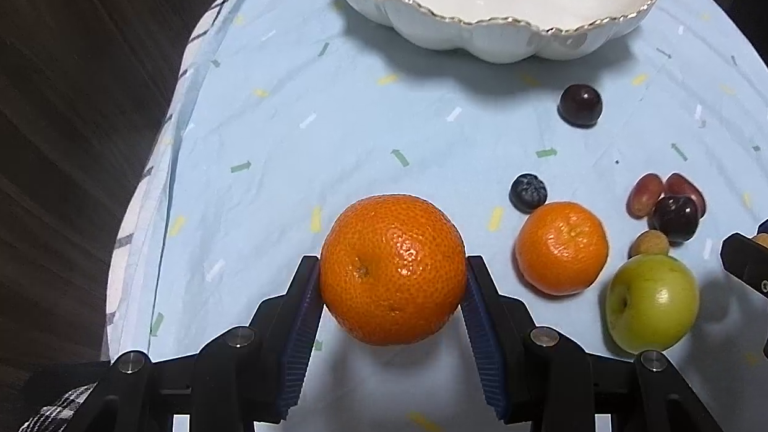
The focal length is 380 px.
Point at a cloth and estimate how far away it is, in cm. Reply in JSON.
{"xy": [304, 109], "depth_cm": 25.2}
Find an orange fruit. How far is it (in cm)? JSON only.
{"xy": [393, 268], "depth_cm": 9.8}
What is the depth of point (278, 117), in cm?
25.1
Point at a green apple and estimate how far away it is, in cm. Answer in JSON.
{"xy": [651, 299], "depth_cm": 12.5}
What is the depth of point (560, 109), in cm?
22.9
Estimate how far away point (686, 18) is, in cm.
27.8
